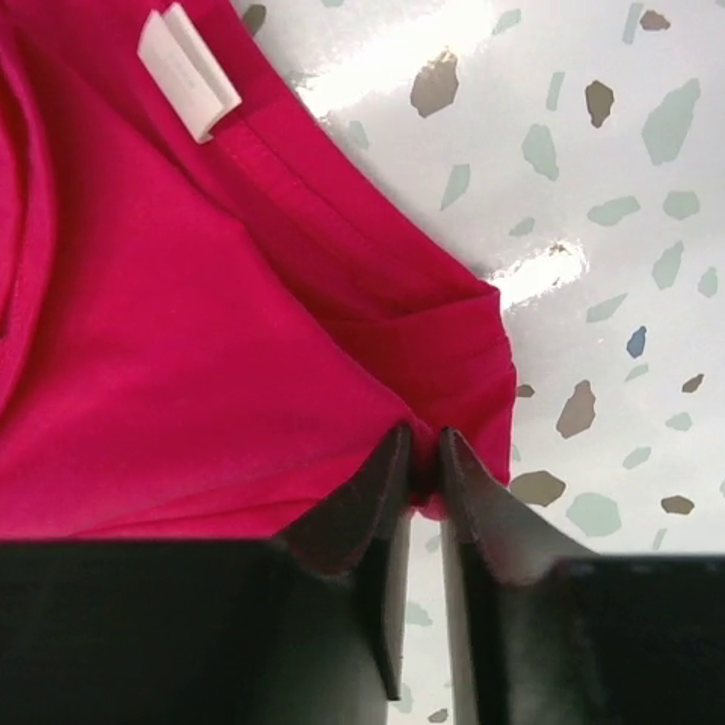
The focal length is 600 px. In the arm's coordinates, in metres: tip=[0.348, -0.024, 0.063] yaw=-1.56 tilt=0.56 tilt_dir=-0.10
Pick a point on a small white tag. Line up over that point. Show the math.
Small white tag: pixel (177, 56)
Going straight down, the gripper lands at: (415, 388)
Offset right in the image ≈ -0.058 m
Offset up in the image ≈ 0.093 m
Image right, in the arm's axes = (cos(yaw), sin(yaw)) = (cos(-1.56), sin(-1.56)) = (0.011, -1.000)
Image up, in the arm's axes = (-sin(yaw), cos(yaw)) = (1.000, 0.011)
Move = offset right × image right + offset up × image up = -0.058 × (0.011, -1.000) + 0.093 × (1.000, 0.011) = (0.092, 0.059) m
Target = tip + move = (0.348, -0.024) + (0.092, 0.059) = (0.440, 0.035) m
Distance to move = √(0.092² + 0.059²) = 0.109 m
Already lined up (within 0.02 m)? 0.109 ≥ 0.02, so no
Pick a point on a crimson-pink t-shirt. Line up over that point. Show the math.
Crimson-pink t-shirt: pixel (186, 328)
Going straight down, the gripper lands at: (415, 388)
Offset right in the image ≈ -0.070 m
Offset up in the image ≈ 0.020 m
Image right, in the arm's axes = (cos(yaw), sin(yaw)) = (cos(-1.56), sin(-1.56)) = (0.011, -1.000)
Image up, in the arm's axes = (-sin(yaw), cos(yaw)) = (1.000, 0.011)
Move = offset right × image right + offset up × image up = -0.070 × (0.011, -1.000) + 0.020 × (1.000, 0.011) = (0.019, 0.070) m
Target = tip + move = (0.348, -0.024) + (0.019, 0.070) = (0.367, 0.046) m
Distance to move = √(0.019² + 0.070²) = 0.073 m
Already lined up (within 0.02 m)? 0.073 ≥ 0.02, so no
